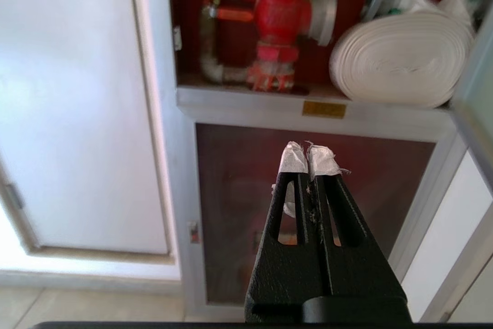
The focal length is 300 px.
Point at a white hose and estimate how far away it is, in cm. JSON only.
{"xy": [399, 57], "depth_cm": 59.3}
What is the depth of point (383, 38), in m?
0.576
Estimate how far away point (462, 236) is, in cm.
66.1
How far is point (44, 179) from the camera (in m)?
1.036
